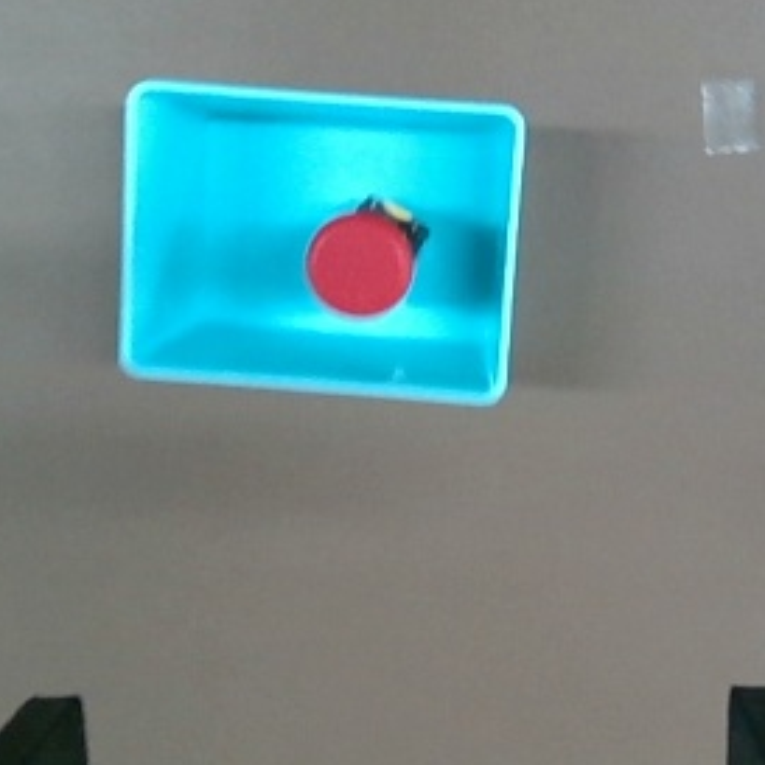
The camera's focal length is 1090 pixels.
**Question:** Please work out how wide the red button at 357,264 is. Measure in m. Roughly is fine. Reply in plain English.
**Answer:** The red button at 357,264 has a width of 0.04 meters.

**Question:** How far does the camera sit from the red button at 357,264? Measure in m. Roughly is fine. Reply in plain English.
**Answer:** In this image, the depth of the red button at 357,264 is roughly 0.39 meters.

